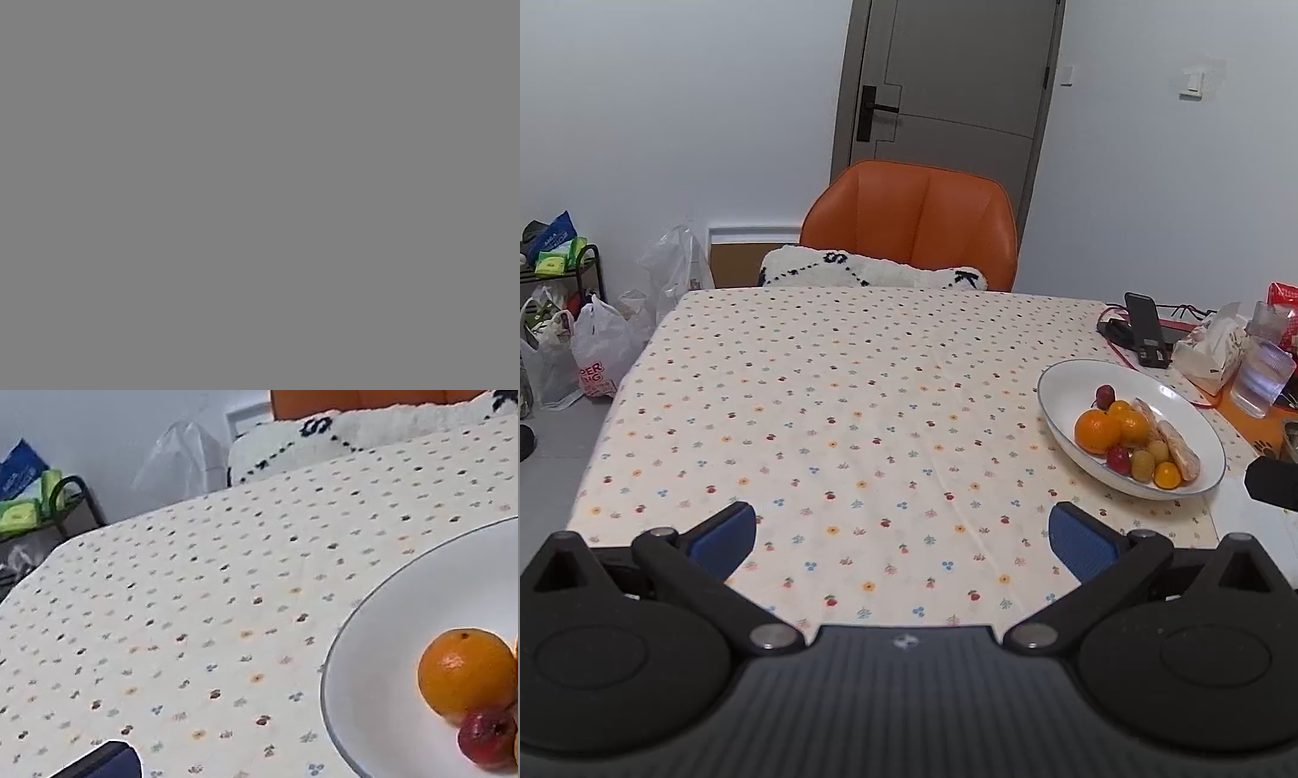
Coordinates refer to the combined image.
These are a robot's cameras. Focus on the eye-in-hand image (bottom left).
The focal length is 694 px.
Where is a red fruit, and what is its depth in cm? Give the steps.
Position in the image: (487, 737)
Opposite edges: (457, 735), (513, 741)
Apparent span = sqrt((513 - 457)^2 + (741 - 735)^2) = 56 px
Physical span: about 2.2 cm
Distance from the camera = focal length * physical span / apparent span = 694 * 2.2 / 56 = 27.3 cm
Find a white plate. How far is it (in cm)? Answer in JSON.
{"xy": [394, 621], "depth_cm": 33.7}
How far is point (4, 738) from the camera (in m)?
0.402
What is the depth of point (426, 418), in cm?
85.0
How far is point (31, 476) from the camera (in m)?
1.940
